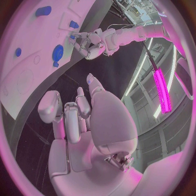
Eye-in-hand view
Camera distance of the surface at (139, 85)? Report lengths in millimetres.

About 2024 mm.

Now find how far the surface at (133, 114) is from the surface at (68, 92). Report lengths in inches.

About 95.0 in.

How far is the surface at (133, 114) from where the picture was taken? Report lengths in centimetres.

About 198.6 cm.

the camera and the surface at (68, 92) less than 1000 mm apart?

Yes.

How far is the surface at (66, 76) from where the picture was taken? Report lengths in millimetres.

About 857 mm.

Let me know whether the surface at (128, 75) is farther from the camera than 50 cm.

Yes.

